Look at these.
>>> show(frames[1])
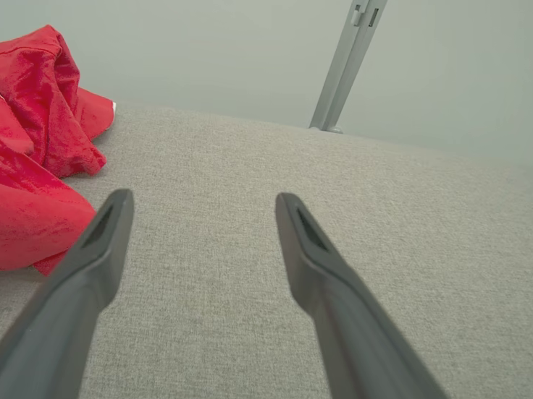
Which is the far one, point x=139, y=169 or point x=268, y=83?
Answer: point x=268, y=83
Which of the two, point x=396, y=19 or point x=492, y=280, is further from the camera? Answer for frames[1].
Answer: point x=396, y=19
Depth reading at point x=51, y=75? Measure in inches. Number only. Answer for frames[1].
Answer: 9.3
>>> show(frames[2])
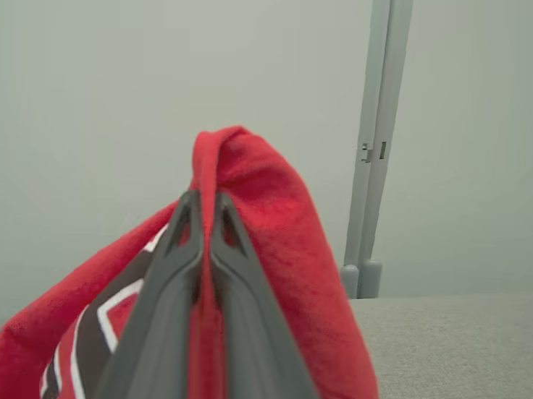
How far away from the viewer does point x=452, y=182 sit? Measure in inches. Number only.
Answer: 29.7
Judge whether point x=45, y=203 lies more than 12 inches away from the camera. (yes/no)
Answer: Yes.
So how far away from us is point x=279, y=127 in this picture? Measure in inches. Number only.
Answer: 24.9
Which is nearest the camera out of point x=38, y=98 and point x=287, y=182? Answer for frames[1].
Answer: point x=38, y=98
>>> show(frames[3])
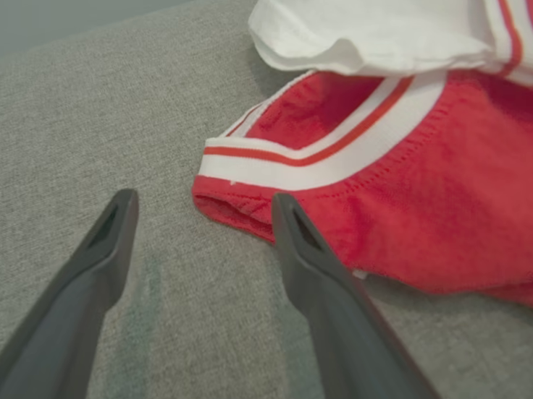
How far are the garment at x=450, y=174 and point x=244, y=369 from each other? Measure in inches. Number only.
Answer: 3.2
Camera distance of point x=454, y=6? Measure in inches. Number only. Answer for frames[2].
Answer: 24.7
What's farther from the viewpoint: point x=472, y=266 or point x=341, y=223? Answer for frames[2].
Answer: point x=472, y=266
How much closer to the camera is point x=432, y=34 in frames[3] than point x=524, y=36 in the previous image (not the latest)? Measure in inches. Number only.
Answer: 21.7
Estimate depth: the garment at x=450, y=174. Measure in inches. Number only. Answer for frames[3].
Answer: 4.2
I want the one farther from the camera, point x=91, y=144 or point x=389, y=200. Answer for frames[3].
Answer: point x=91, y=144
